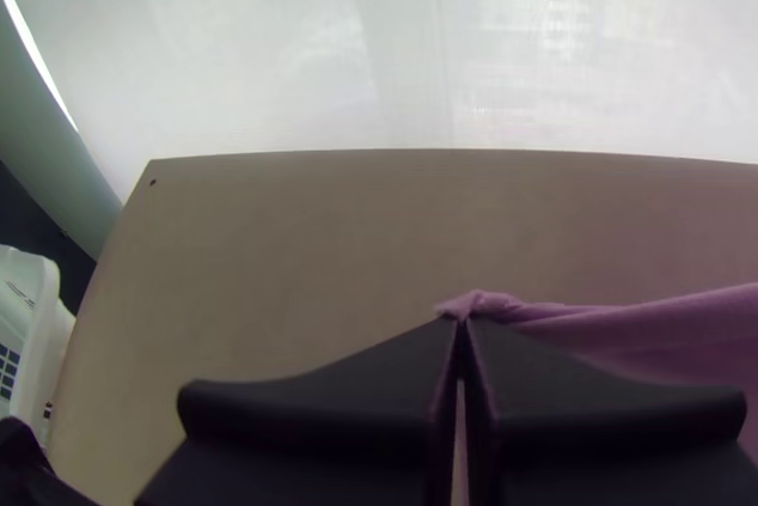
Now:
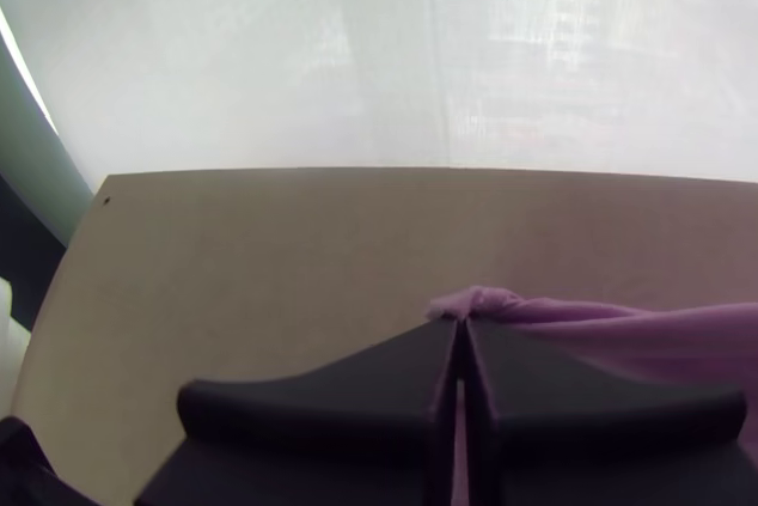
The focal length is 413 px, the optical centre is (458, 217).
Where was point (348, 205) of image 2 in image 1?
[377, 179]
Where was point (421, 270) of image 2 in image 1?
[444, 231]
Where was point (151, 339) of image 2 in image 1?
[199, 303]
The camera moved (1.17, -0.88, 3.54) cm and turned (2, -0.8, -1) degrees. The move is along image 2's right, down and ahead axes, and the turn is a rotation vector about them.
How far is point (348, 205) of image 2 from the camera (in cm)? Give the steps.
Same point in image 1: (377, 179)
Lens distortion: small
With the camera's turn undone = (377, 179) rotated by (-2, 0.8, 1) degrees = (384, 192)
Parallax in x = 384 - 348 = 36 px
Pixels from centre = 384 - 458 = -74 px
Depth = (focal length * move right - pixels from centre * move ahead) / parallax = (413 * 1.17 - (-74) * 3.54) / 36 = (483.21 - (-261.96)) / 36 = 745.17 / 36 = 20.7 cm
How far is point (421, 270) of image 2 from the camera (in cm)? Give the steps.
Same point in image 1: (444, 231)
Lens distortion: small
With the camera's turn undone = (444, 231) rotated by (-2, 0.8, 1) degrees = (449, 245)
Parallax in x = 449 - 421 = 28 px
Pixels from centre = 449 - 458 = -9 px
Depth = (focal length * move right - pixels from centre * move ahead) / parallax = (413 * 1.17 - (-9) * 3.54) / 28 = (483.21 - (-31.86)) / 28 = 515.07 / 28 = 18.4 cm
